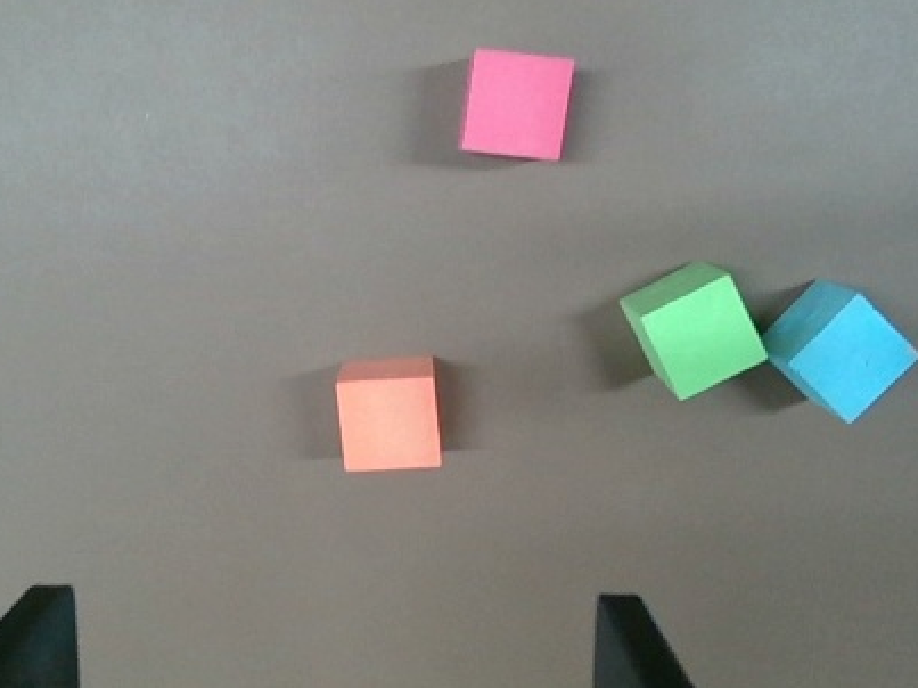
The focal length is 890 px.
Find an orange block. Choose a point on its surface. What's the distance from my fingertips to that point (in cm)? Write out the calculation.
Where the fingertips would meet: at (336, 639), depth ≈ 16.4 cm
Orange block: at (388, 415), depth ≈ 56.1 cm
Ahead = object depth − fingertip depth = 56.1 − 16.4 = 39.7 cm
Right of the fingertips ≈ 0.8 cm
Down from the fingertips ≈ 0.7 cm
Total distance = √(ahead² + right² + down²) = √(39.7² + 0.8² + 0.7²) = 39.7 cm
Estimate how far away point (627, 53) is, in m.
0.578
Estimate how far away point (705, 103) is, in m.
0.583
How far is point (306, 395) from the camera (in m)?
0.621
